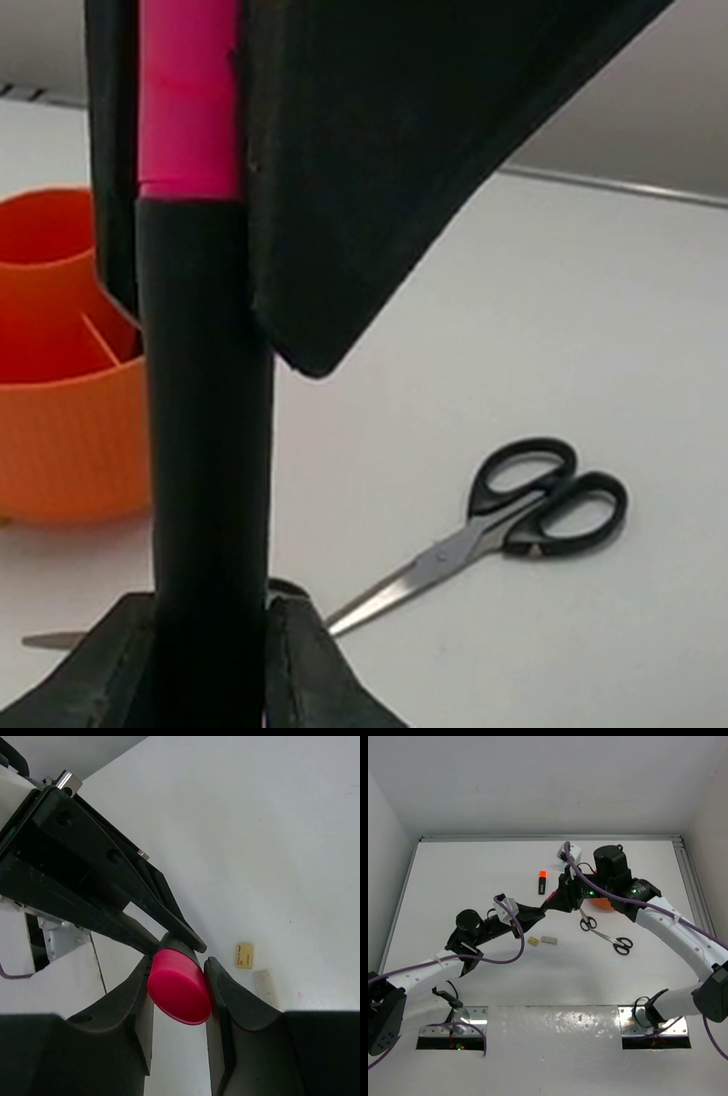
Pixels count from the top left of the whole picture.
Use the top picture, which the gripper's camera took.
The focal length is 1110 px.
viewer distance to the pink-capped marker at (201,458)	115 millimeters
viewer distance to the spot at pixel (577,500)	486 millimeters
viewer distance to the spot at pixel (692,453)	513 millimeters
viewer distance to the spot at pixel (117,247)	129 millimeters
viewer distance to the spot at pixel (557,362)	565 millimeters
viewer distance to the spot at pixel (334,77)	109 millimeters
